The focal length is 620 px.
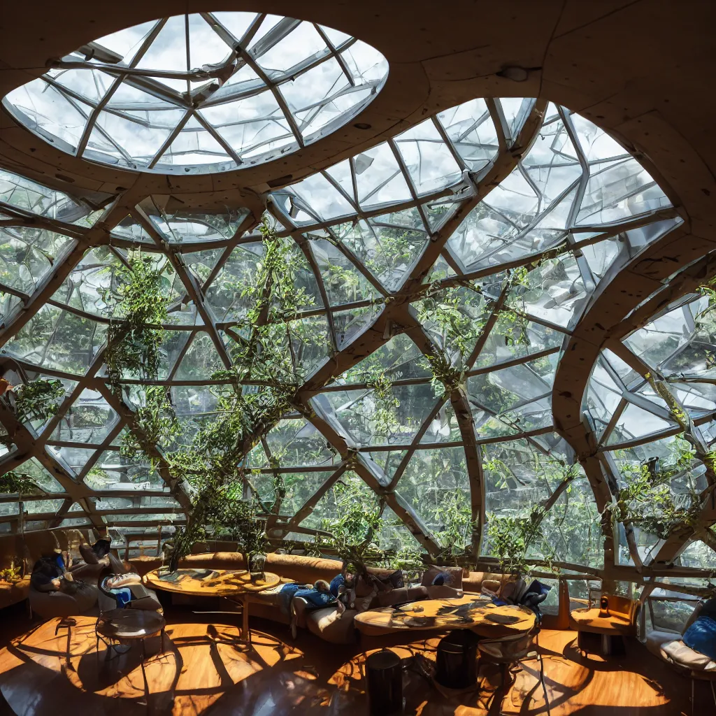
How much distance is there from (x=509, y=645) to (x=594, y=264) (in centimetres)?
616

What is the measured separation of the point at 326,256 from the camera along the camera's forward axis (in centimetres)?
1186

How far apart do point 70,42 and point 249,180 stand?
13.5 ft

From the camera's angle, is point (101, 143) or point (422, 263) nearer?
point (101, 143)

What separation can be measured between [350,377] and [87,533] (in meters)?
7.59

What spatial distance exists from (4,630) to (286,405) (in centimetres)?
645

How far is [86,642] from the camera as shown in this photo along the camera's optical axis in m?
10.8

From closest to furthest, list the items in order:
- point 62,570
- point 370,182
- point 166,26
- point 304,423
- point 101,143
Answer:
point 166,26 → point 101,143 → point 370,182 → point 62,570 → point 304,423

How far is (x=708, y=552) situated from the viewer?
12188mm

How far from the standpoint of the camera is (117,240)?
37.3 feet

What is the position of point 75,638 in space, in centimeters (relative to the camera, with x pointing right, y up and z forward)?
(-503, -498, 1098)

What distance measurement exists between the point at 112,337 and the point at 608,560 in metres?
10.8

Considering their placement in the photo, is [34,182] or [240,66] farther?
[34,182]

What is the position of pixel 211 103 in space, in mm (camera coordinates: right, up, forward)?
(-1913, 3319, 8055)

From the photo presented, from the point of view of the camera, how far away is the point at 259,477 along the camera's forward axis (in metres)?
15.2

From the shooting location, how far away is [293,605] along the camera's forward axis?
11414 millimetres

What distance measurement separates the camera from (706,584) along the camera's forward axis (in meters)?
11.8

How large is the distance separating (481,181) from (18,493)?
12432mm

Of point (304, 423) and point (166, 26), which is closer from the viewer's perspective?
point (166, 26)

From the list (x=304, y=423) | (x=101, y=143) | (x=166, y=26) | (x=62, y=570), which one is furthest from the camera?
(x=304, y=423)

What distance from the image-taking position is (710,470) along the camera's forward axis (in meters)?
10.8

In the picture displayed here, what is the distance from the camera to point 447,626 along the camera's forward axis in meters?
8.19

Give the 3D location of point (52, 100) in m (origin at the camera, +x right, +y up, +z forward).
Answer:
(-3.76, 3.17, 7.60)
